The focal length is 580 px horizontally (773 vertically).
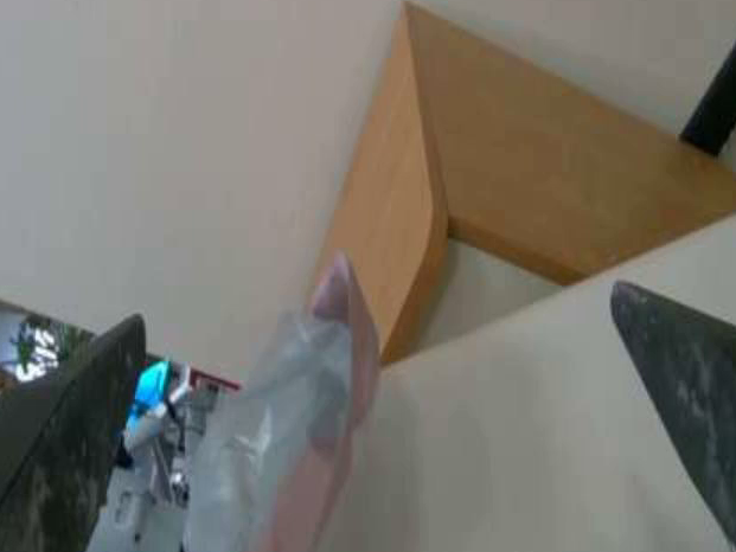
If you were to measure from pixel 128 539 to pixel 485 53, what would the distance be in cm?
182.2

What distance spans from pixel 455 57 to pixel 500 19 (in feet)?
0.375

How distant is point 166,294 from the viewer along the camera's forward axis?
2.755 feet

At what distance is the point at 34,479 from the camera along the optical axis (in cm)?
8.1

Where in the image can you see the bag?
(286, 494)

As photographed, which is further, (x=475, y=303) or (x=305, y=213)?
(x=305, y=213)

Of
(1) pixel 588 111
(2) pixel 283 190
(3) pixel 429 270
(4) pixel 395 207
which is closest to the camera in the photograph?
(3) pixel 429 270

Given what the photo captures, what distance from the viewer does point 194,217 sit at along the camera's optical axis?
778mm

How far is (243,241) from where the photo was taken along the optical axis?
0.797 metres

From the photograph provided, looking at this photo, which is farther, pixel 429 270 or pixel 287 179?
pixel 287 179

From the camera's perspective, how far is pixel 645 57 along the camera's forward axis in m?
0.695

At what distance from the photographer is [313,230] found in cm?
79.2

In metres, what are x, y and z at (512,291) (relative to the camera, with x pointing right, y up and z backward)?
(0.103, -0.008, -0.419)

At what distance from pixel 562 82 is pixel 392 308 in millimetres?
379

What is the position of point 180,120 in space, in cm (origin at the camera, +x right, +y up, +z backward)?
(-23.5, 14.7, -70.9)

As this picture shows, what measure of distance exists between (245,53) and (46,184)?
31.2cm

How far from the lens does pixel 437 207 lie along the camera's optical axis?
1.275 feet

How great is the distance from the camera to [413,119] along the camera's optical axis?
48.3 cm
